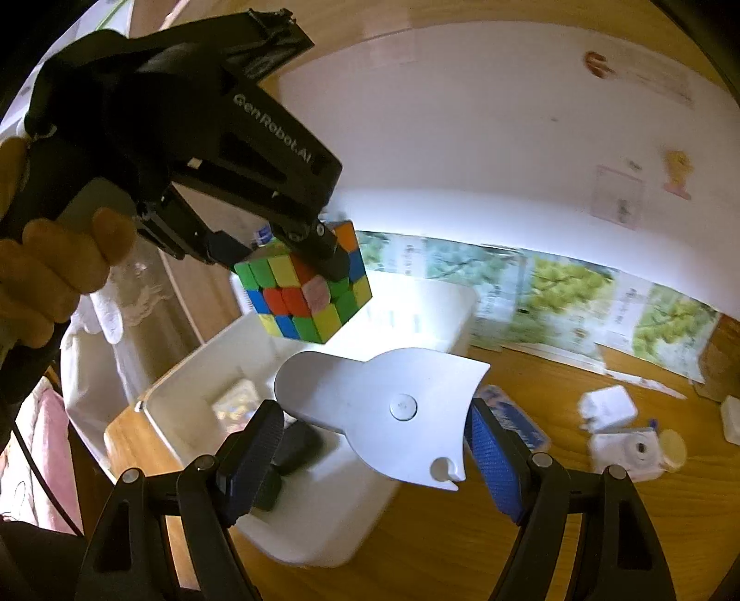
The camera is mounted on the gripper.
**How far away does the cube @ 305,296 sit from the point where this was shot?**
13.8cm

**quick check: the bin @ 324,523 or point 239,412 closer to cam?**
the bin @ 324,523

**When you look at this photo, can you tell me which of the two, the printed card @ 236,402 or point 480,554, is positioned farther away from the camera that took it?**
the printed card @ 236,402

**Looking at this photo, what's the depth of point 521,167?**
29.1cm

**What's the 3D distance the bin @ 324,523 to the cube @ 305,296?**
19.0cm

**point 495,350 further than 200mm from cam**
yes

